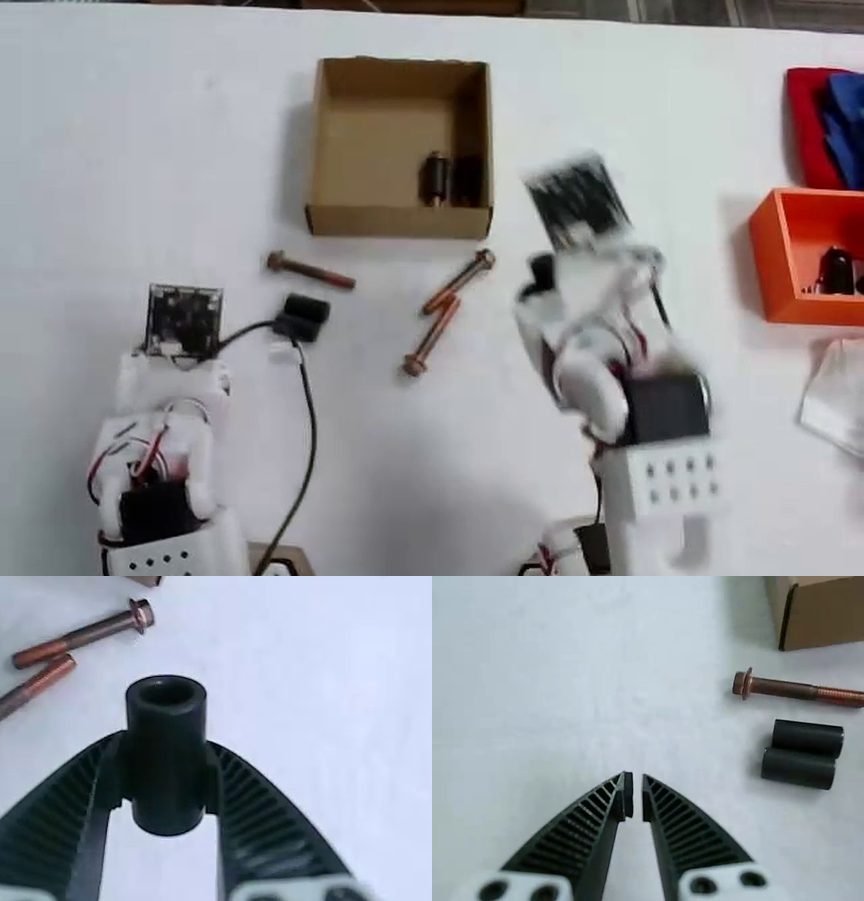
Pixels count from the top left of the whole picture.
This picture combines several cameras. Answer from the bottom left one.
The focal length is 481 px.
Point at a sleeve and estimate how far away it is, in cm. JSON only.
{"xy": [166, 714], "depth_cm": 11.5}
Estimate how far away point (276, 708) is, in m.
0.262
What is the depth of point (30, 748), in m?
0.239
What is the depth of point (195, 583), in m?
0.276
